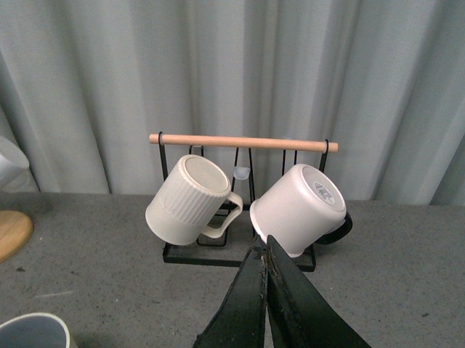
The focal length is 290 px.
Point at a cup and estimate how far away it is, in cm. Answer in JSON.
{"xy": [196, 188], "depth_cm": 33.0}
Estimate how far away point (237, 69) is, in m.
0.436
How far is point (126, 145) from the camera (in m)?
0.525
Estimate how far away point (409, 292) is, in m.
0.392
